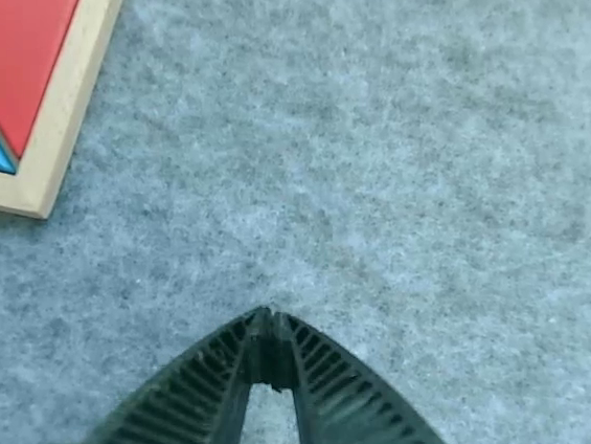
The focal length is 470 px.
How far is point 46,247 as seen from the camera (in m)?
0.143

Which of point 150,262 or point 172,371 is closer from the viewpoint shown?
point 172,371

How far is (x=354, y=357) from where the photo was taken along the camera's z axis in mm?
104

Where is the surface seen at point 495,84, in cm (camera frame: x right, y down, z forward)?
(7.3, -5.0, 17.4)

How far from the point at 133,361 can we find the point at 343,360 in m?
0.067

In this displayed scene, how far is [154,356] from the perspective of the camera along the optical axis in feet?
0.450

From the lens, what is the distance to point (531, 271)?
157 mm

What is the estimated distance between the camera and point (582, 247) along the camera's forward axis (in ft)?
0.525

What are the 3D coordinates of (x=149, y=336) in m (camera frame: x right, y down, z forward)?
(-0.043, 0.034, 0.138)

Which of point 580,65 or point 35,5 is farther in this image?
point 580,65

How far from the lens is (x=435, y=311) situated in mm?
151

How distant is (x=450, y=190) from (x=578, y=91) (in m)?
0.067

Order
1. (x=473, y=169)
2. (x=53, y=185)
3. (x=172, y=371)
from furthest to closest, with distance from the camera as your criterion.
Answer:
(x=473, y=169)
(x=53, y=185)
(x=172, y=371)

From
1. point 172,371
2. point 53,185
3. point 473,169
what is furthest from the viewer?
point 473,169

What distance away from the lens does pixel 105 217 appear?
0.482ft

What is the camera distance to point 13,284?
13.9 centimetres

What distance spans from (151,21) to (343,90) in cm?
7.1

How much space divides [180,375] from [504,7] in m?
0.176

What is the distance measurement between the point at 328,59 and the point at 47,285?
4.64 inches

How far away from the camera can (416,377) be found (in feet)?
0.476

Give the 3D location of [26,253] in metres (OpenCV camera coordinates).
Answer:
(-0.080, 0.010, 0.141)

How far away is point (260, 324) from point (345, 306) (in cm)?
4.0

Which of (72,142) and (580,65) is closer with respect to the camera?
(72,142)
